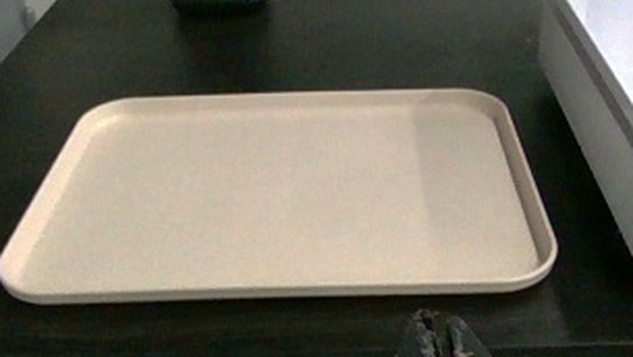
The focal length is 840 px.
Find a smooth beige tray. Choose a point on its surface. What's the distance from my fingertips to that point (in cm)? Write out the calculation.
Where the fingertips would meet: at (431, 332), depth: about 10.0 cm
Smooth beige tray: at (351, 191), depth: about 52.0 cm
Ahead = object depth - fingertip depth = 52.0 - 10.0 = 42.0 cm
Right of the fingertips: about -1.3 cm
Down from the fingertips: about 0.7 cm
Straight-line distance = sqrt(ahead^2 + right^2 + down^2) = sqrt(42.0^2 + (-1.3)^2 + 0.7^2) = 42.0 cm
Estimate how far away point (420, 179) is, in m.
0.528
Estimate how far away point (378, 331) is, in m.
0.415
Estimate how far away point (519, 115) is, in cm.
60.1
